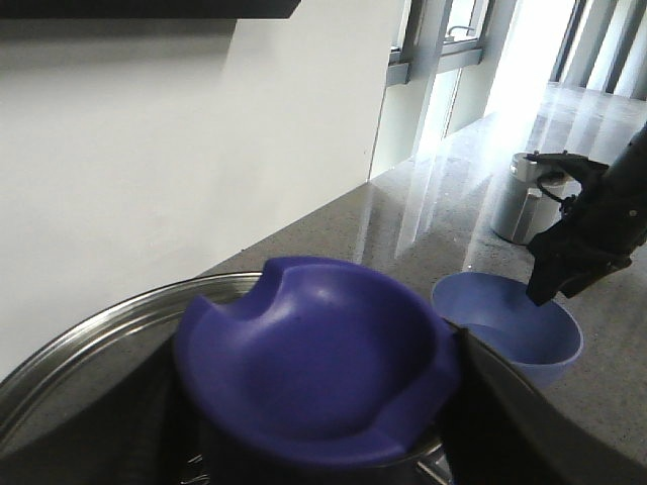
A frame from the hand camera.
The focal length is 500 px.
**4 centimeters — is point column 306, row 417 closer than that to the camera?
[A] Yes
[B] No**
B

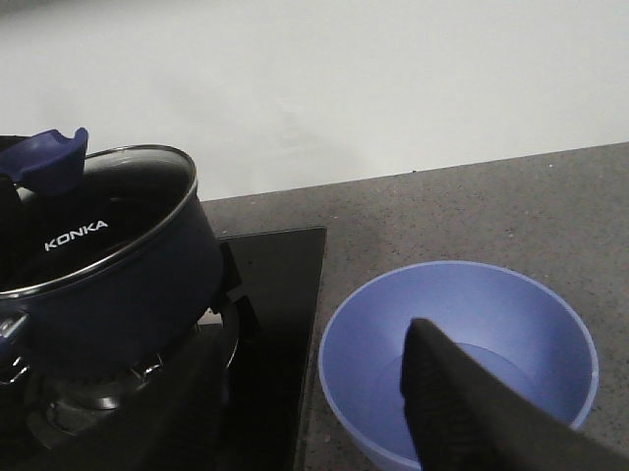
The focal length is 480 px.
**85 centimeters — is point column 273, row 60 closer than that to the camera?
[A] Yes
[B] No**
A

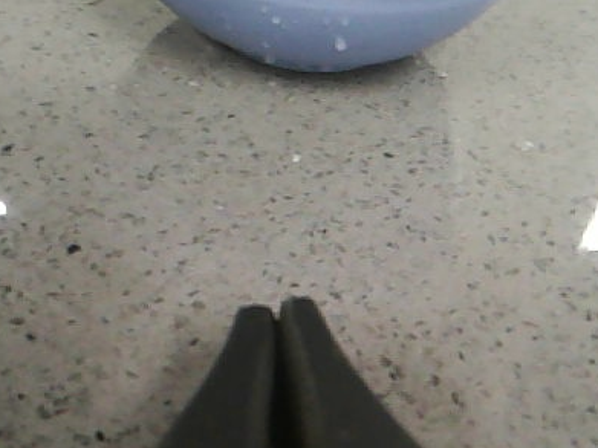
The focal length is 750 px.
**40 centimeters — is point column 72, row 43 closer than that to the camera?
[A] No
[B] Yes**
B

